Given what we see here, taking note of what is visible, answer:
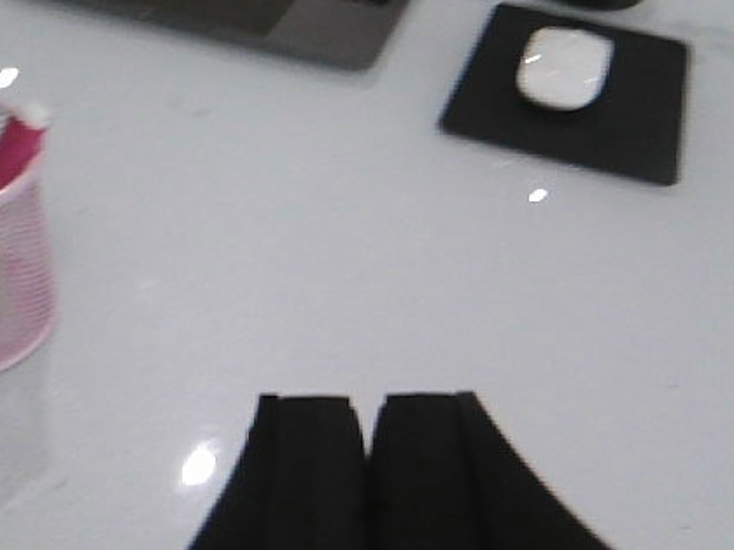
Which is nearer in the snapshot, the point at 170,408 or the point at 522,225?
the point at 170,408

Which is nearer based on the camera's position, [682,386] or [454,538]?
[454,538]

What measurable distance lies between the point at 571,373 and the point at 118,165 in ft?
0.967

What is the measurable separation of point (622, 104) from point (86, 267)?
39.7 cm

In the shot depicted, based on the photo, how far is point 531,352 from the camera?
0.449 meters

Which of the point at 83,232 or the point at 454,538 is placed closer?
the point at 454,538

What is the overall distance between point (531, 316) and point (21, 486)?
263 millimetres

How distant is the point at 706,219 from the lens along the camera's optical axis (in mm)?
545

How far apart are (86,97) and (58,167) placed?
0.079 m

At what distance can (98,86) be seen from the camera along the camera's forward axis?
58.7cm

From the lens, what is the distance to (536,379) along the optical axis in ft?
1.434

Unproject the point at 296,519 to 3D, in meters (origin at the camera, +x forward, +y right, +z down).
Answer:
(0.091, -0.007, 0.025)

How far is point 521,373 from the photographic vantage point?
439 mm

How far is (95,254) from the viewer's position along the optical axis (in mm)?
469

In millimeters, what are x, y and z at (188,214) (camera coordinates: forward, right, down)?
(501, -104, -35)

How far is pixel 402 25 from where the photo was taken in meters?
0.691

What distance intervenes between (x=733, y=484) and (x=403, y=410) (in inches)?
13.42

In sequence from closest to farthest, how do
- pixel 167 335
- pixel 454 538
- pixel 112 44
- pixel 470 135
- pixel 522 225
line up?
pixel 454 538 < pixel 167 335 < pixel 522 225 < pixel 470 135 < pixel 112 44

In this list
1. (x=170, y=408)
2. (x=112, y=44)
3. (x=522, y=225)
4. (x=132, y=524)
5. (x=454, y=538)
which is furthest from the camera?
(x=112, y=44)

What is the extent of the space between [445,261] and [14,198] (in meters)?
0.236

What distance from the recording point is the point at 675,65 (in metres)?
0.683

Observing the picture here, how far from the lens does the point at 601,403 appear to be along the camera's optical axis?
430 millimetres

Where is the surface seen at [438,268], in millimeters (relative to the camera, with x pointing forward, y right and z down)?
(488, 41, -4)
